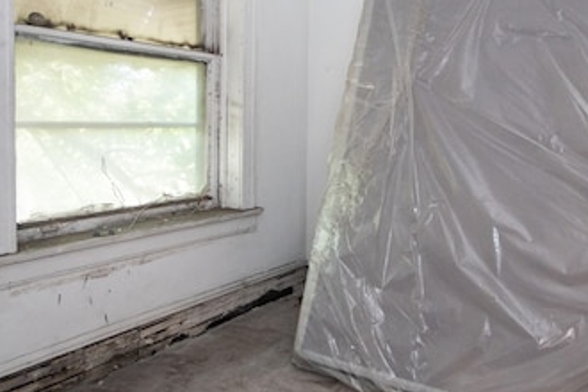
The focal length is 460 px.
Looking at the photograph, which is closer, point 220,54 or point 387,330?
point 387,330

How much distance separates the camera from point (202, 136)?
2205 mm

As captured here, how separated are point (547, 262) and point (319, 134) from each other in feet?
4.60

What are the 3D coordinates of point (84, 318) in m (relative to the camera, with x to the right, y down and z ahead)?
(-0.69, 0.40, 1.76)

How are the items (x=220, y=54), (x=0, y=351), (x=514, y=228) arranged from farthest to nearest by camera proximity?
(x=220, y=54)
(x=0, y=351)
(x=514, y=228)

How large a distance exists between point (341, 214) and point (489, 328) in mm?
626

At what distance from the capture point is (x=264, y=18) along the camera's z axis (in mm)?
2128

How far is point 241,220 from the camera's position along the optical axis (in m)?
2.19

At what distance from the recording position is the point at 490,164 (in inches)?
54.2

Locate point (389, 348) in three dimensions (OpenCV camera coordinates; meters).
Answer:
(0.32, 0.48, 1.50)

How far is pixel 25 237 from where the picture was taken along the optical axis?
5.64ft

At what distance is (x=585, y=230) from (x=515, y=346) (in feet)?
1.26

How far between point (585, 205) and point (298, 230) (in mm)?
1507

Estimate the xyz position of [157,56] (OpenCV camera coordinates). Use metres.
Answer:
(-0.56, -0.60, 1.97)

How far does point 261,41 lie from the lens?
213 centimetres

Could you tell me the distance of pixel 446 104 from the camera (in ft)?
4.86

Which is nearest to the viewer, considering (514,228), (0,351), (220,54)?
(514,228)

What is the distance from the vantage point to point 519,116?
1332 mm

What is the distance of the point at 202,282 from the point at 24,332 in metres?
0.64

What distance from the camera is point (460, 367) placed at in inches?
53.8

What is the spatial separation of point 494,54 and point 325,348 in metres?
1.16

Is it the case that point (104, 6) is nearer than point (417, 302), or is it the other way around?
point (417, 302)

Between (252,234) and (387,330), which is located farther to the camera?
(252,234)
